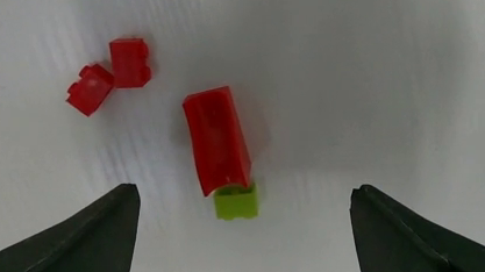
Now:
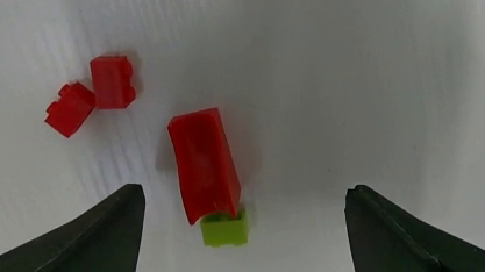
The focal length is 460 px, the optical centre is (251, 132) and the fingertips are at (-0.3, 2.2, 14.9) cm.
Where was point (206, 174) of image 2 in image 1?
[219, 149]
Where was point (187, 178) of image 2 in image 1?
[201, 153]
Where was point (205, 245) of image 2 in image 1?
[217, 218]
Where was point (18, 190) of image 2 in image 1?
[40, 167]
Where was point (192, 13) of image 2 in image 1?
out of view
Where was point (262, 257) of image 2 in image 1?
[272, 229]
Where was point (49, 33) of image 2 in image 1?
[66, 19]
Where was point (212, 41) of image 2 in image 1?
[223, 23]
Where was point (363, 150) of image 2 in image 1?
[365, 125]
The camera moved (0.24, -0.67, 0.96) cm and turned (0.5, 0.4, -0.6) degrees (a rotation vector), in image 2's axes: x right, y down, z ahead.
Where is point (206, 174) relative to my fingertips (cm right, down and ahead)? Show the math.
Match in image 1: (219, 149)
Lens distortion: small
Without the rotation = (219, 149) rotated by (-0.5, -0.4, 0.6) degrees = (216, 153)
Shift in y = 153 - 174 = -21 px
Pixels from centre = 153 - 132 = 21 px
Depth = (focal length * move down - pixels from centre * move ahead) / shift = (460 * (-0.67) - 21 * 0.96) / (-21) = (-308.2 - 20.16) / (-21) = -328.36 / (-21) = 15.6 cm
Right of the camera = (x - centre x) * depth / focal length = (206 - 251) * 15.6 / 460 = -1.5 cm
Down from the camera = (y - centre y) * depth / focal length = (174 - 132) * 15.6 / 460 = 1.4 cm
From the fingertips = (right, down, depth) - fingertips = (-1.5, 1.4, 15.6) - (-0.3, 2.2, 14.9) = (-1.2, -0.8, 0.7) cm
If I closed now, would that point be between the fingertips? maybe
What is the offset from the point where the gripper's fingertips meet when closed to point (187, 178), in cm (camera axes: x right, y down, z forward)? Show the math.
Match in image 1: (201, 153)
Lens distortion: small
Without the rotation = (201, 153) rotated by (-0.5, -0.4, 0.6) degrees = (197, 157)
Shift in y = 157 - 178 = -21 px
Pixels from centre = 157 - 132 = 25 px
Depth = (focal length * move down - pixels from centre * move ahead) / shift = (460 * (-0.67) - 25 * 0.96) / (-21) = (-308.2 - 24) / (-21) = -332.2 / (-21) = 15.8 cm
Right of the camera = (x - centre x) * depth / focal length = (187 - 251) * 15.8 / 460 = -2.2 cm
Down from the camera = (y - centre y) * depth / focal length = (178 - 132) * 15.8 / 460 = 1.6 cm
From the fingertips = (right, down, depth) - fingertips = (-2.2, 1.6, 15.8) - (-0.3, 2.2, 14.9) = (-1.9, -0.6, 0.9) cm
If I closed now, would that point be between the fingertips? maybe
